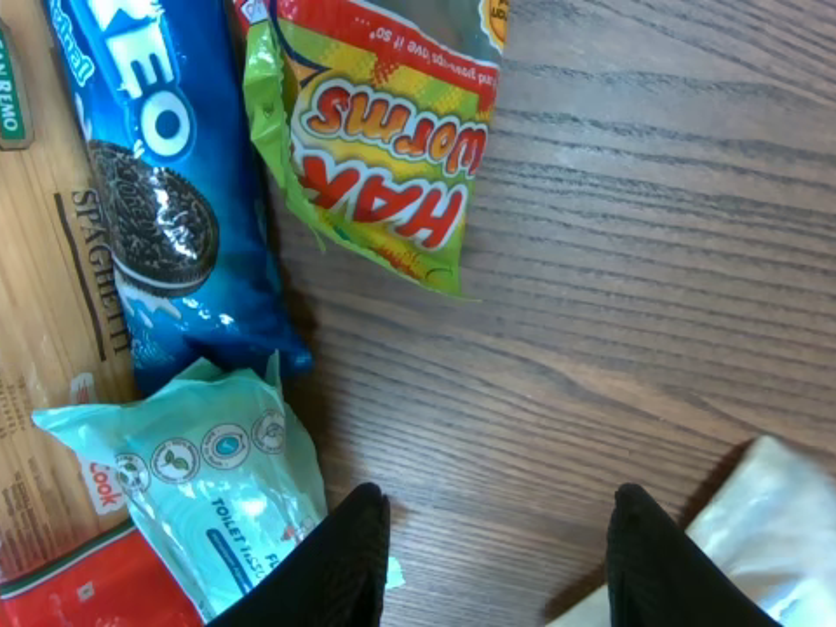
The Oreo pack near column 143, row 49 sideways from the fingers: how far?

9.4 centimeters left.

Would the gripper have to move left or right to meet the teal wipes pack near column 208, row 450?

Left.

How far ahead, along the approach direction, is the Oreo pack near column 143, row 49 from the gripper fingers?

9.7 centimeters.

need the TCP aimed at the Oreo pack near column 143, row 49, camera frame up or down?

Up.

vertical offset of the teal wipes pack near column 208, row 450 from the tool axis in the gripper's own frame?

4.3 centimeters down.

